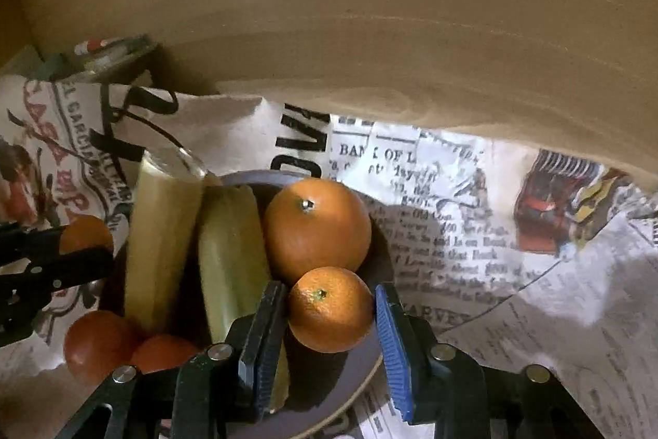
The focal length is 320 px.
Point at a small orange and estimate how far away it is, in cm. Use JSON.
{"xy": [330, 309], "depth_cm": 11.1}
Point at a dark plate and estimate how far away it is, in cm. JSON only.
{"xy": [337, 395], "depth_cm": 13.2}
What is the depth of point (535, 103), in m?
0.187
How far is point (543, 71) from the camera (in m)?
0.167
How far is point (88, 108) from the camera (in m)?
0.186
